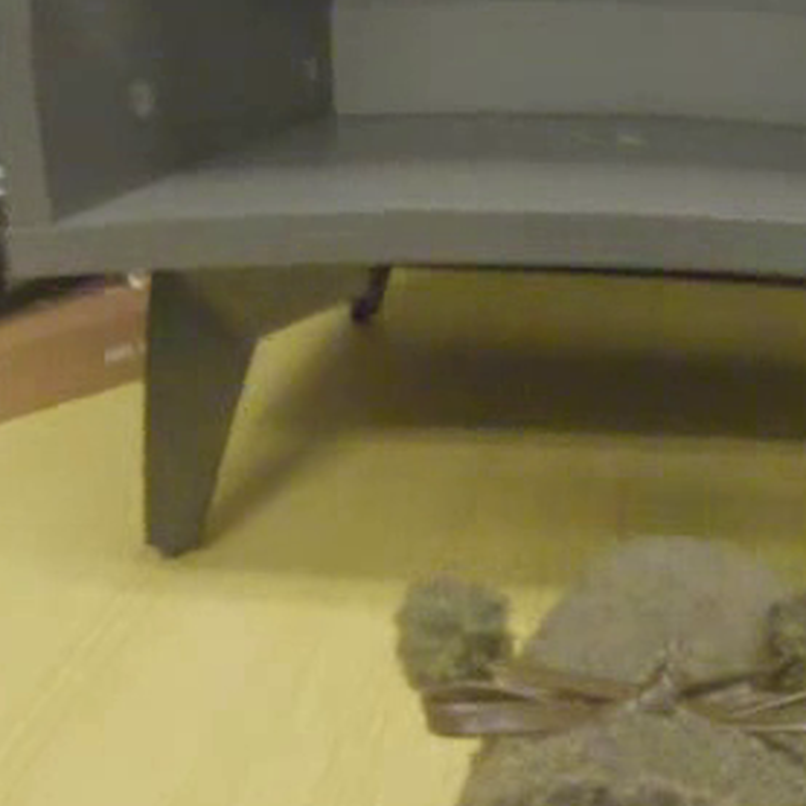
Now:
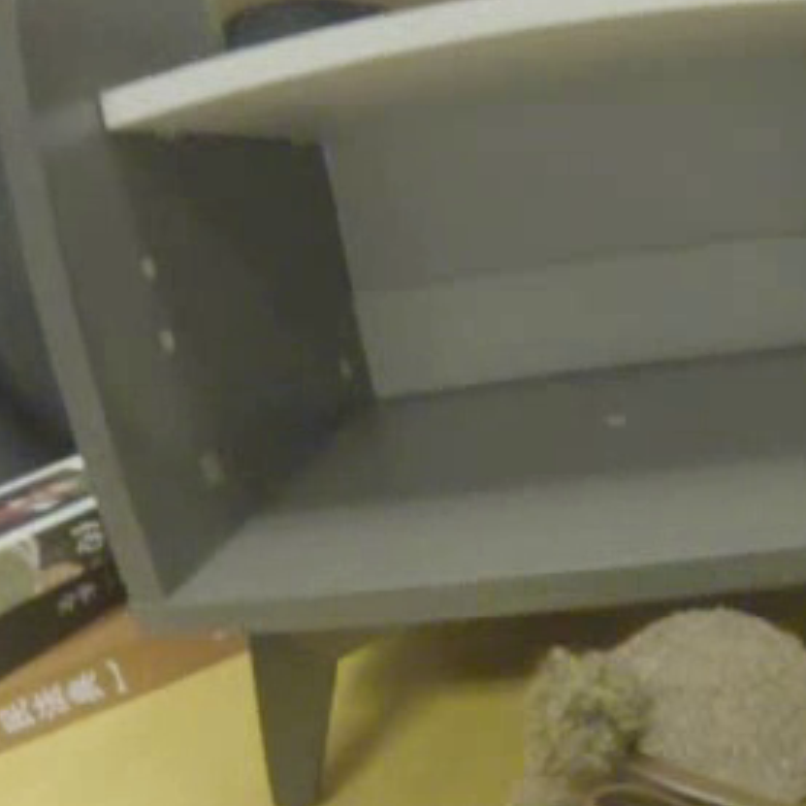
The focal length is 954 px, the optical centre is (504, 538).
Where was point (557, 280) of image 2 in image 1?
[567, 17]
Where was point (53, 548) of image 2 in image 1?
out of view
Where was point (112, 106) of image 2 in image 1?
out of view
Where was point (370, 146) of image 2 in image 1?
out of view
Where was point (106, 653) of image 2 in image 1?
out of view
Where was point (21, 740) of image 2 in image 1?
out of view
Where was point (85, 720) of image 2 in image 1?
out of view
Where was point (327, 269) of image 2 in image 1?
out of view
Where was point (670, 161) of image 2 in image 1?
out of view
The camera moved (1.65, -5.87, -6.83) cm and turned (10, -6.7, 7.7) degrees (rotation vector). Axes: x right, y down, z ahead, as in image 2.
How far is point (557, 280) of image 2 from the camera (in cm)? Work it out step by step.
Same point in image 1: (567, 17)
Lens distortion: too large to triangulate
Depth by eye ~ 50.7 cm
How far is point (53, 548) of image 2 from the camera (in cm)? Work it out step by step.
Same point in image 1: out of view, so can't triangulate
Depth by eye ~ 45.6 cm
